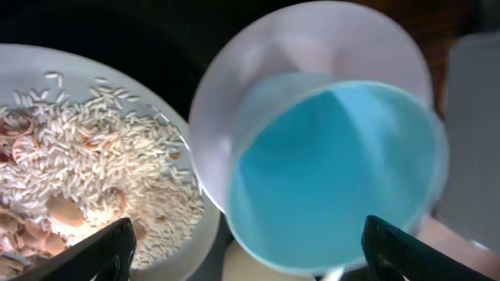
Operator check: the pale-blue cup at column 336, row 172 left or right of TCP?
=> right
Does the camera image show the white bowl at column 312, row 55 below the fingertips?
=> no
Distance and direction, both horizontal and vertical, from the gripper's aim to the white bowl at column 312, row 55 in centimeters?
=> 3.3 right and 5.4 up
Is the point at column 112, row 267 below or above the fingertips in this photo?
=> below
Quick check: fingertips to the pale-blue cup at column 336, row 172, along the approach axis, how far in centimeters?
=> 3.7
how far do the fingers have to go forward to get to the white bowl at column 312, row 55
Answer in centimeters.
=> 6.6
